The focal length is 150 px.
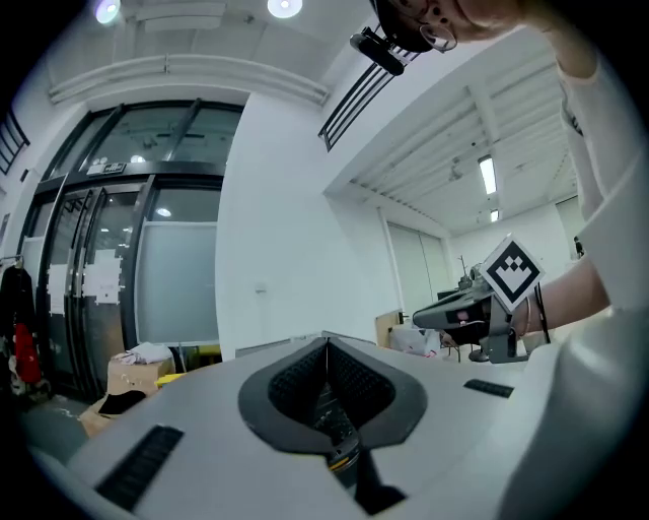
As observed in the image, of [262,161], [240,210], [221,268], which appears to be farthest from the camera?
[262,161]

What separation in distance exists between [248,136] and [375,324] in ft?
9.69

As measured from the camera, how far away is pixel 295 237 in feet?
5.14

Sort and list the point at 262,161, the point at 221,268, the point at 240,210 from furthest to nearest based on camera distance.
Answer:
the point at 262,161 → the point at 240,210 → the point at 221,268

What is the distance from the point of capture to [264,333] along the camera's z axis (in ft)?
3.91

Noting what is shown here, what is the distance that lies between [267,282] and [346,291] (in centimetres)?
88.8

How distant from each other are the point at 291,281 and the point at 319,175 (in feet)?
5.02

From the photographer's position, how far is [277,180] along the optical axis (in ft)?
5.29

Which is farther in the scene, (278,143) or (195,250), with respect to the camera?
(278,143)

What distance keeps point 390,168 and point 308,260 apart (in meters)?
1.72

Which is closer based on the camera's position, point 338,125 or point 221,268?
point 221,268

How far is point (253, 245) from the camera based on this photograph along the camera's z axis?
52.23 inches

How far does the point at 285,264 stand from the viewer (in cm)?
144.5

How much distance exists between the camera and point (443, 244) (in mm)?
4088

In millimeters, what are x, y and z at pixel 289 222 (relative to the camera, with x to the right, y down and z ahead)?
(-358, -405, 1570)

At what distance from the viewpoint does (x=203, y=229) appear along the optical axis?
1.42m

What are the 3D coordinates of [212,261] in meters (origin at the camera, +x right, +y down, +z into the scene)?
(-1.176, 0.006, 1.414)

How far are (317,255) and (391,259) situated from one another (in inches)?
51.53

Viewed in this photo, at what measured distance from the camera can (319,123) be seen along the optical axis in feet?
7.82

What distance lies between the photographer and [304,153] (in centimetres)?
194.0

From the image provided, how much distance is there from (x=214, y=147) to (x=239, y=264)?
243.1 cm

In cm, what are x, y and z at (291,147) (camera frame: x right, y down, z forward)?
(-44.8, -160.8, 185.0)

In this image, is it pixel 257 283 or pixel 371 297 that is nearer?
pixel 257 283
